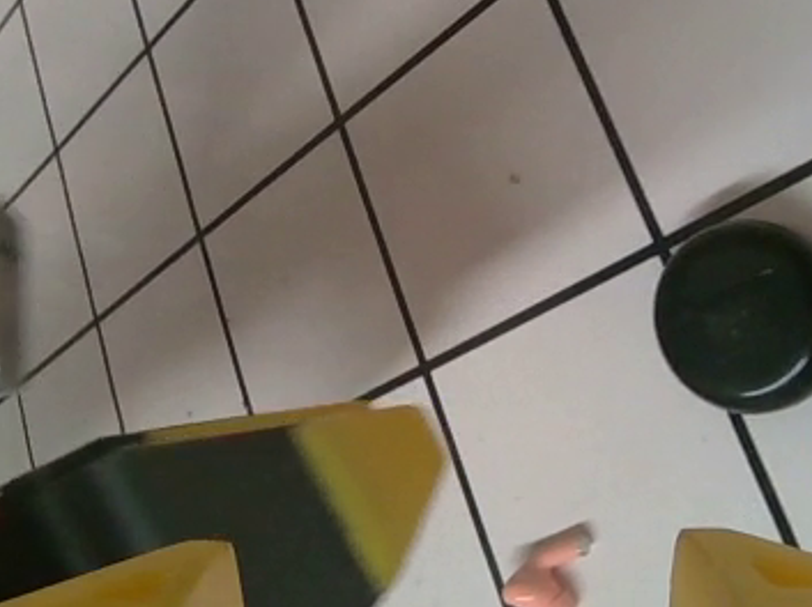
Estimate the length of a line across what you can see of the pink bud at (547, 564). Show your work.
Physical size ≈ 2.0 cm
Edges: (522, 552), (578, 580)
Apparent size = √((578 − 522)² + (580 − 552)²) = 63 px
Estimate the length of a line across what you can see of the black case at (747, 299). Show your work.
Physical size ≈ 4.8 cm
Edges: (732, 221), (770, 410)
Apparent size = √((770 − 732)² + (410 − 221)²) = 193 px
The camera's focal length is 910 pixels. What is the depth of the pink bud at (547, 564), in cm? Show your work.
Distance = focal length × physical size / apparent size = 910 × 2.0 / 63 = 28.9 cm
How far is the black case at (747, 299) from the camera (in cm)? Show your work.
Distance = focal length × physical size / apparent size = 910 × 4.8 / 193 = 22.6 cm
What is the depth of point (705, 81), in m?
0.25
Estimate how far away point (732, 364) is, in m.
0.23
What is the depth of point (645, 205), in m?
0.27
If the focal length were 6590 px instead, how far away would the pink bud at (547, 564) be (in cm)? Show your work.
Distance = focal length × physical size / apparent size = 6590 × 2.0 / 63 = 209.2 cm
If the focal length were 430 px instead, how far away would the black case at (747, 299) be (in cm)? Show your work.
Distance = focal length × physical size / apparent size = 430 × 4.8 / 193 = 10.7 cm
